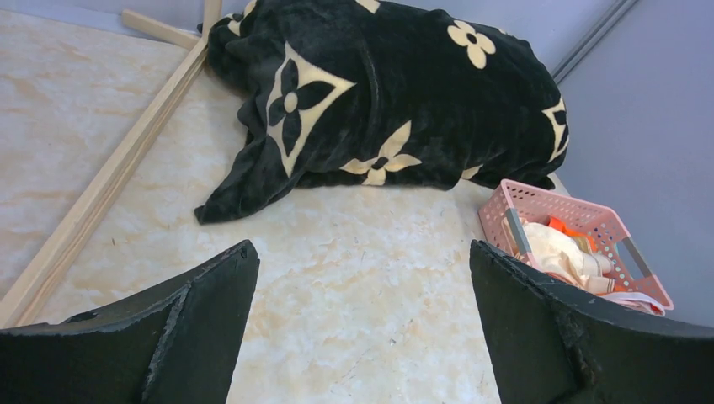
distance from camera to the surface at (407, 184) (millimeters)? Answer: 638 mm
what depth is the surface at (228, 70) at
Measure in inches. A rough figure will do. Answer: 22 in
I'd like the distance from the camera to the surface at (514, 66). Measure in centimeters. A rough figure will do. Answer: 62 cm
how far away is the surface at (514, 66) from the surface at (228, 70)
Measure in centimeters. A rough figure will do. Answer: 47 cm
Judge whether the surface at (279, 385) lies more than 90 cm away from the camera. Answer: no
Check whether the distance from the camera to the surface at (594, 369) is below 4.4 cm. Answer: no
